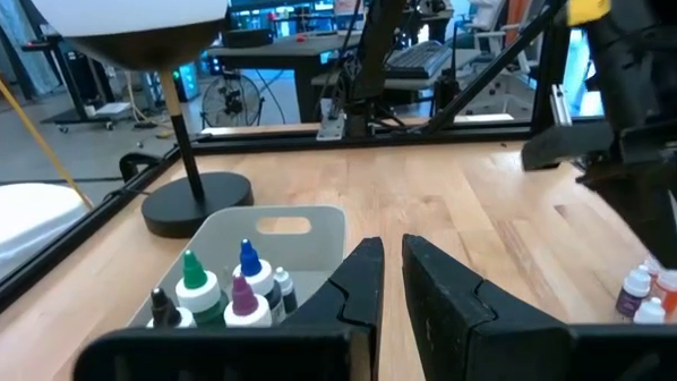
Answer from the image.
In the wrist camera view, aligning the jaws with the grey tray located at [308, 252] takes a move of 6.1 centimetres left and 15.0 centimetres down.
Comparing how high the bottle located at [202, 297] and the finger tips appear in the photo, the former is lower.
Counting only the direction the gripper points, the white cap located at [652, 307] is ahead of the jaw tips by 13.9 centimetres.
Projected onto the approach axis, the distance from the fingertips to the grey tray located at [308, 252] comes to 24.7 centimetres.
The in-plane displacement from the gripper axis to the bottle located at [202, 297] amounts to 11.2 centimetres left and 10.0 centimetres down.
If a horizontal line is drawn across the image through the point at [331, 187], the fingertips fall below it.
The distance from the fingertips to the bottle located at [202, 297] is 18.3 centimetres.
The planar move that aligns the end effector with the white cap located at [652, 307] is 22.4 centimetres right and 13.6 centimetres down.
